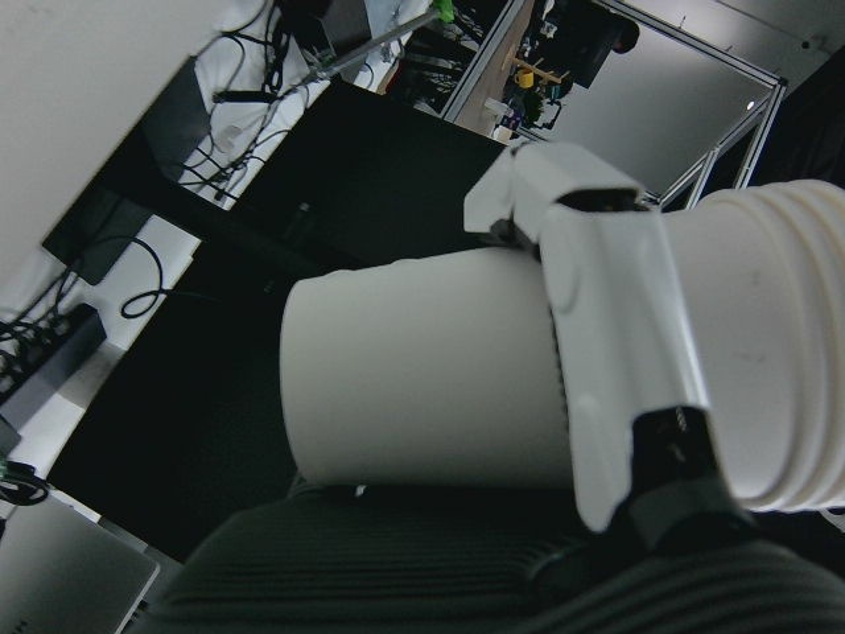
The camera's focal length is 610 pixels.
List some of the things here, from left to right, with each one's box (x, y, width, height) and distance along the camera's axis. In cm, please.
- black power strip: [0, 304, 106, 150]; 60.6 cm
- black cable: [0, 458, 50, 48]; 54.9 cm
- silver laptop: [0, 497, 158, 137]; 67.8 cm

